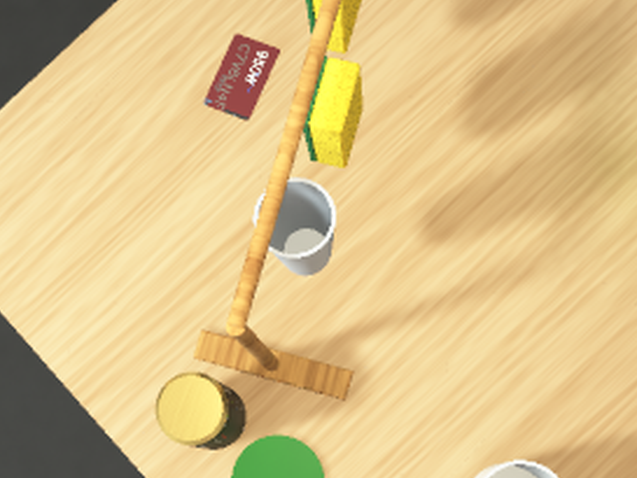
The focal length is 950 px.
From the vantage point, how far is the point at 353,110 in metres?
0.822

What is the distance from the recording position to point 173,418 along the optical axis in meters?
0.828

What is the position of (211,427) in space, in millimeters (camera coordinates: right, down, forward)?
(-95, 166, 823)

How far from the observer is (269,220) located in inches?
28.78

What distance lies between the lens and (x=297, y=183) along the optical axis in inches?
30.10

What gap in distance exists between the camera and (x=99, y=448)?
1.866 meters

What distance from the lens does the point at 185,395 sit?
0.832 m

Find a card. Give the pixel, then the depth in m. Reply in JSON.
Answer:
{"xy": [241, 78], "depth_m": 1.035}

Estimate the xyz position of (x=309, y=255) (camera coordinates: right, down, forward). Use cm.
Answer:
(-0.8, 1.3, 74.8)

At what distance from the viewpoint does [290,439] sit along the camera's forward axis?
932 millimetres

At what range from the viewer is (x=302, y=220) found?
0.842 meters

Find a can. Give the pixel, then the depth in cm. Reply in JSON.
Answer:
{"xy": [199, 411], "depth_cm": 82.8}
